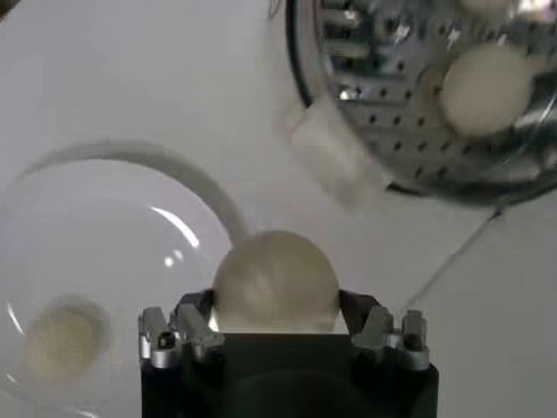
Operator: How far back from the lens is the point at 538,214?
A. 104.3 cm
B. 58.3 cm
C. 32.5 cm
Robot: B.
Operator: Am I right that the point at 191,141 is closer to the camera than the cream-white baozi seen at 273,284, or not?
A. Yes
B. No
Robot: B.
Operator: How far are the cream-white baozi seen at 273,284 and the point at 96,89 from each other?
A. 15.8 cm
B. 7.5 cm
C. 33.1 cm
D. 3.6 cm
Robot: C.
Operator: Depth-wise, the point at 295,151 or the point at 96,89: which comes first?
A. the point at 295,151
B. the point at 96,89
Robot: B.
Operator: Distance of the point at 185,66 from the lens?
A. 21.5 cm
B. 85.7 cm
C. 43.0 cm
Robot: C.
